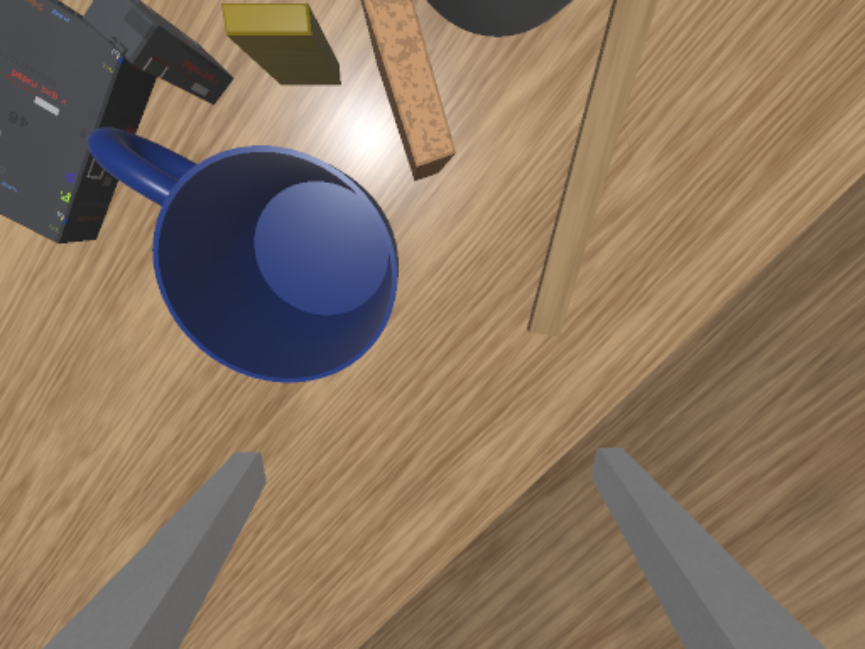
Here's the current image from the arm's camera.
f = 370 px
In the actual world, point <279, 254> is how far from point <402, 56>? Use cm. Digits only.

10.8

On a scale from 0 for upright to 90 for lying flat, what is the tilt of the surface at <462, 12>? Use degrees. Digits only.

7

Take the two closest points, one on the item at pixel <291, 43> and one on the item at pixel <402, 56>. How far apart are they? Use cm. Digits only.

1.6

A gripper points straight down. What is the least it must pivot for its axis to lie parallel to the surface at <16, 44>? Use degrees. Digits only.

90

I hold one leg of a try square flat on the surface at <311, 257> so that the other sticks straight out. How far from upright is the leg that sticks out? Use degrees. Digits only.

0

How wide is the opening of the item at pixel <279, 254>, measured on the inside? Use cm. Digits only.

7.2

